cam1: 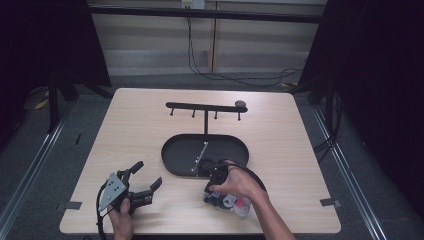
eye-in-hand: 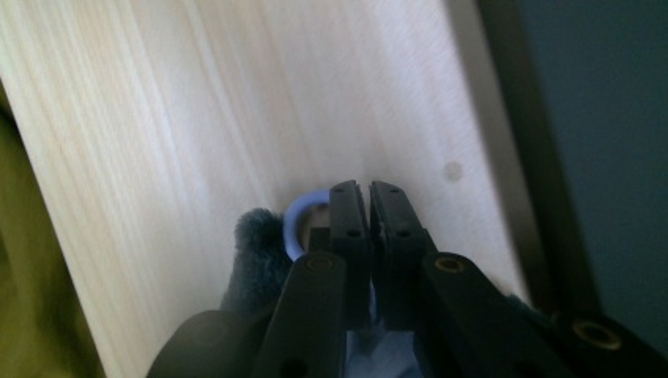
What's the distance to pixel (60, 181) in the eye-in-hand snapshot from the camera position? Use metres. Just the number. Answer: 0.133
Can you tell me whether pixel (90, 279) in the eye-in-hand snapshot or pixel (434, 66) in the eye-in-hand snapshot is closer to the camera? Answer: pixel (434, 66) in the eye-in-hand snapshot
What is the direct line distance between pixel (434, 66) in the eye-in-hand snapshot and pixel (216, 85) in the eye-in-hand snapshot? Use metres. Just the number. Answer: 0.074
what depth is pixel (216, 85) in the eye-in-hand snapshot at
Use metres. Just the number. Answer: 0.120
